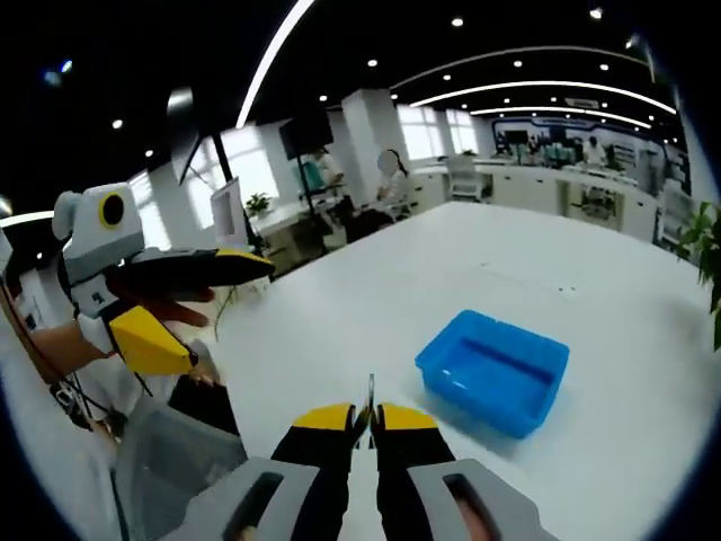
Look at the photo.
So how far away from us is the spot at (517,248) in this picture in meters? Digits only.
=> 0.54
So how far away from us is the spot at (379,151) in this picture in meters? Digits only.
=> 3.56
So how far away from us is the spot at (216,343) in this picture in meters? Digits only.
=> 0.49
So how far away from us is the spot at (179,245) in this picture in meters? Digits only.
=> 3.22
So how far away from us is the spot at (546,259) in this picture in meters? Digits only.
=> 0.46
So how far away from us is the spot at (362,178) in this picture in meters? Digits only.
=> 4.35
